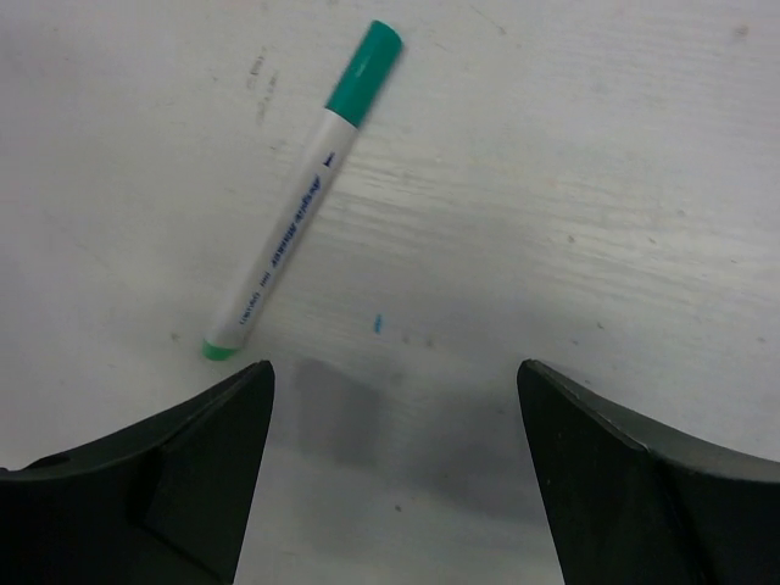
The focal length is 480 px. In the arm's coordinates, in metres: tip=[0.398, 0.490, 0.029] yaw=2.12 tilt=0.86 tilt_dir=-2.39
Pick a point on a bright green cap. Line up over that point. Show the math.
Bright green cap: at (212, 352)
Going straight down, the gripper lands at: (401, 353)
Offset right in the picture ≈ -0.068 m
Offset up in the picture ≈ -0.002 m
Picture right, in the arm's axes = (cos(yaw), sin(yaw)) = (cos(2.12), sin(2.12)) = (-0.522, 0.853)
Picture up, in the arm's axes = (-sin(yaw), cos(yaw)) = (-0.853, -0.522)
Move = offset right · picture right + offset up · picture up = -0.068 · (-0.522, 0.853) + (-0.002) · (-0.853, -0.522) = (0.037, -0.057) m
Target = tip + move = (0.398, 0.490) + (0.037, -0.057) = (0.435, 0.433) m
Length of the move = √(0.037² + (-0.057)²) = 0.068 m
Lined up already (within 0.02 m)? 0.068 ≥ 0.02, so no
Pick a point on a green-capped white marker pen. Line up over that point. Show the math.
Green-capped white marker pen: at (326, 149)
Going straight down, the gripper lands at: (401, 353)
Offset right in the picture ≈ -0.024 m
Offset up in the picture ≈ 0.066 m
Picture right, in the arm's axes = (cos(yaw), sin(yaw)) = (cos(2.12), sin(2.12)) = (-0.522, 0.853)
Picture up, in the arm's axes = (-sin(yaw), cos(yaw)) = (-0.853, -0.522)
Move = offset right · picture right + offset up · picture up = -0.024 · (-0.522, 0.853) + 0.066 · (-0.853, -0.522) = (-0.044, -0.055) m
Target = tip + move = (0.398, 0.490) + (-0.044, -0.055) = (0.354, 0.435) m
Length of the move = √((-0.044)² + (-0.055)²) = 0.070 m
Lined up already (within 0.02 m)? 0.070 ≥ 0.02, so no
